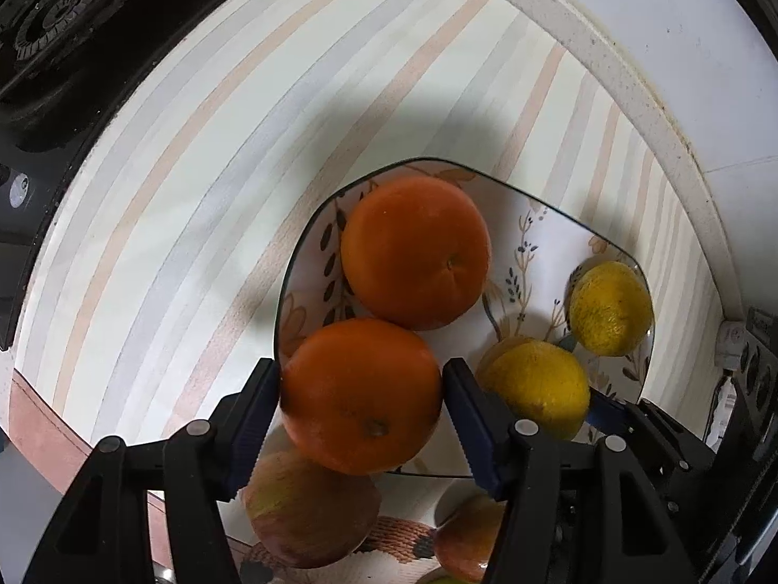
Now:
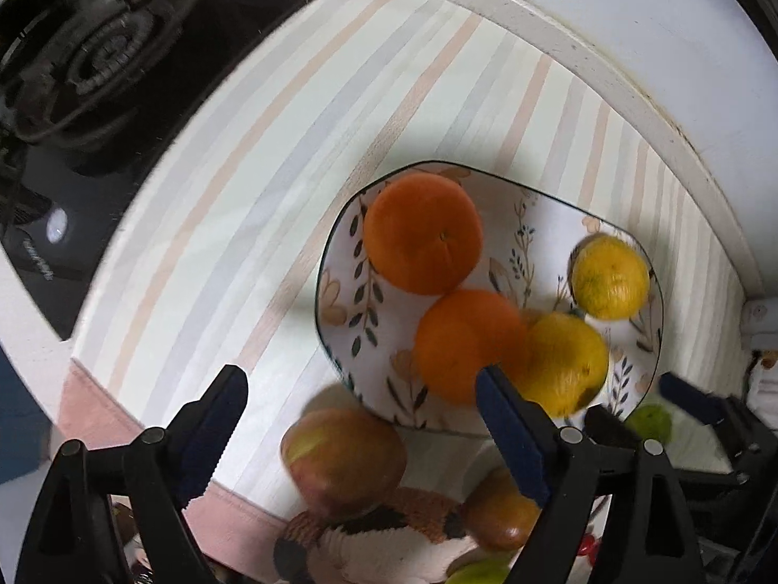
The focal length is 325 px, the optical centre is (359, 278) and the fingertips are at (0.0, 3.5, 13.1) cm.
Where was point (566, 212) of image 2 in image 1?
[570, 228]
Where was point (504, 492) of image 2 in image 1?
[476, 524]
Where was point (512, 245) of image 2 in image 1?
[510, 263]
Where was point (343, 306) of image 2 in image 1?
[308, 337]
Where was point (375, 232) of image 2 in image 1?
[360, 250]
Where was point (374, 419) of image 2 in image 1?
[345, 467]
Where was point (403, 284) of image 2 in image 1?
[389, 316]
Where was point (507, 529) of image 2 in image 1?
[478, 561]
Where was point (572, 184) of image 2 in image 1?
[577, 196]
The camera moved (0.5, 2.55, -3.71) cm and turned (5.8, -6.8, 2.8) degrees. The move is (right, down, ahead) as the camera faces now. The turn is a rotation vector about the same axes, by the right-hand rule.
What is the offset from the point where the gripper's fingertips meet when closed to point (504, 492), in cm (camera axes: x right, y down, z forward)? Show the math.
Match in image 1: (476, 524)
Lens distortion: too large to triangulate
Depth ≈ 14.8 cm
Right of the camera ≈ 8.6 cm
Down from the camera ≈ 12.7 cm
From the fingertips = (right, down, depth) − fingertips = (8.6, 12.7, 14.8) − (0.0, 3.5, 13.1) = (8.6, 9.2, 1.7) cm
If I closed now, would that point be between the fingertips? no
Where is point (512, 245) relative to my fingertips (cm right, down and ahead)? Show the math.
Match in image 1: (510, 263)
Lens distortion: small
Corrected for the turn = (510, 263) rotated by (-5.8, 6.8, -2.8) degrees = (560, 287)
Disparity in x = 560 − 512 = 48 px
Pixels from centre = 560 − 359 = 201 px
Depth = (focal length × move right − pixels from centre × move ahead) ÷ disparity = (325 × 0.5 − 201 × (-3.71)) ÷ 48 = (162.5 − (-745.71)) ÷ 48 = 908.21 ÷ 48 = 18.9 cm
Right of the camera ≈ 9.7 cm
Down from the camera ≈ -2.1 cm
From the fingertips = (right, down, depth) − fingertips = (9.7, -2.1, 18.9) − (0.0, 3.5, 13.1) = (9.7, -5.6, 5.8) cm
If I closed now, would that point be between the fingertips? no
